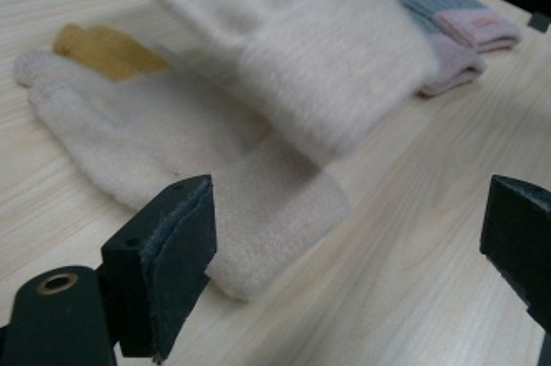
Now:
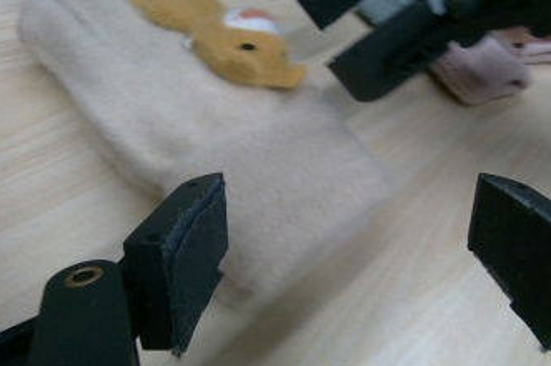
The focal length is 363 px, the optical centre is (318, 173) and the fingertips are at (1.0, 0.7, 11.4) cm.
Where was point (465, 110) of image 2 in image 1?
[429, 101]
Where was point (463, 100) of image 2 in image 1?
[426, 93]
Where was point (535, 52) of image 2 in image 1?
[484, 41]
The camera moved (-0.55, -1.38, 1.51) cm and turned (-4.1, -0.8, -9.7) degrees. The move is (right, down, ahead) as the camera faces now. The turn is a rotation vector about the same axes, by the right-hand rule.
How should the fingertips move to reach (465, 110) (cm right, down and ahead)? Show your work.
Same point in image 1: (429, 101)
Lens distortion: small
Without the rotation = (429, 101) rotated by (4.1, 0.8, 9.7) degrees = (449, 94)
Disparity in x = 449 − 465 = -16 px
Pixels from centre = 449 − 318 = 131 px
Depth = (focal length × move right − pixels from centre × move ahead) ÷ disparity = (363 × (-0.55) − 131 × 1.51) ÷ (-16) = (-199.65 − 197.81) ÷ (-16) = -397.46 ÷ (-16) = 24.8 cm
Right of the camera = (x − centre x) × depth ÷ focal length = (465 − 318) × 24.8 ÷ 363 = 10.0 cm
Down from the camera = (y − centre y) × depth ÷ focal length = (110 − 173) × 24.8 ÷ 363 = -4.3 cm
Offset = (right, down, depth) − fingertips = (10.0, -4.3, 24.8) − (1.0, 0.7, 11.4) = (9.0, -5.0, 13.4) cm
Between the fingers? no
